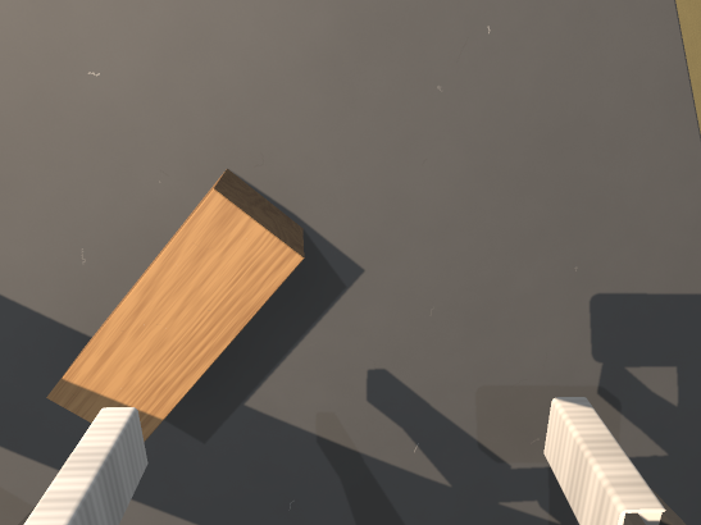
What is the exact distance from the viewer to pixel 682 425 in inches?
12.69

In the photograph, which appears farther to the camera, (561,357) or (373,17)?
(561,357)

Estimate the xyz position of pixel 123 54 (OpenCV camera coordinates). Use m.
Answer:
(-0.093, -0.085, 0.230)

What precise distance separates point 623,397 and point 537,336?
0.071 m

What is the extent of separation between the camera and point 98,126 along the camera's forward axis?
238 mm

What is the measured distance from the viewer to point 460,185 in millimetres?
261

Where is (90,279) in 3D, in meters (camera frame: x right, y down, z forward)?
(-0.121, 0.008, 0.259)

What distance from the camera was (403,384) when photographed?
0.966 feet

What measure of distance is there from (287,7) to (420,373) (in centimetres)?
18.7

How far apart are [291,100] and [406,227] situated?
7.9cm

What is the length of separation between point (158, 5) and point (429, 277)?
16.8 centimetres

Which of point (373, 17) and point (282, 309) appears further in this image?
point (282, 309)

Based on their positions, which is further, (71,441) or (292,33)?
(71,441)

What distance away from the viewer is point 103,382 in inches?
8.96

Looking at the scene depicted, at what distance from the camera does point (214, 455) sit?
11.72 inches

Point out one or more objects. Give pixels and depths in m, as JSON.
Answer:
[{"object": "block", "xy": [185, 306], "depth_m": 0.220}]

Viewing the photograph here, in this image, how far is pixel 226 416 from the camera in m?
0.290

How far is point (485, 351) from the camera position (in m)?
0.292
